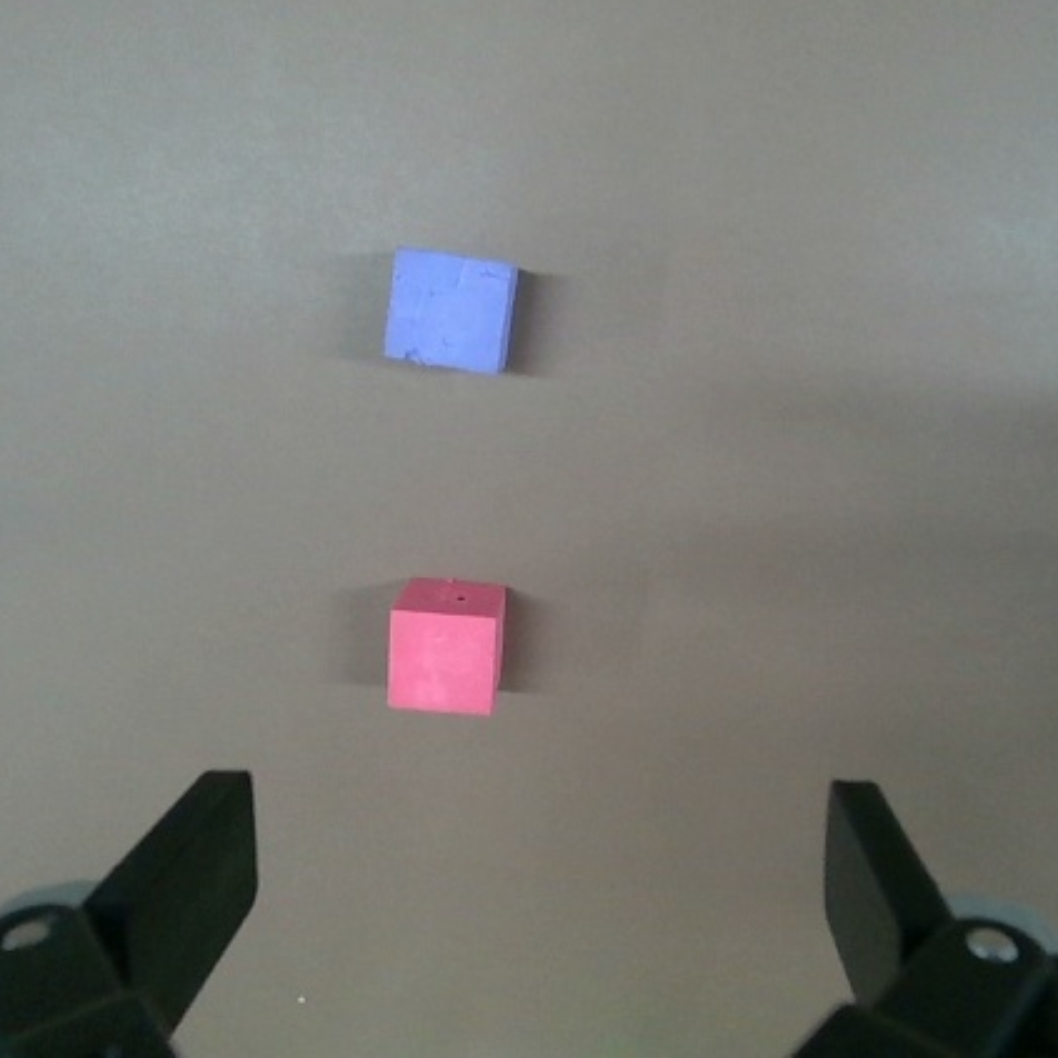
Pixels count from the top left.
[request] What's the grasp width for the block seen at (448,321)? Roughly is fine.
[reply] 6 centimetres.
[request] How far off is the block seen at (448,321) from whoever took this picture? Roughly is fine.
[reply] 51 centimetres.
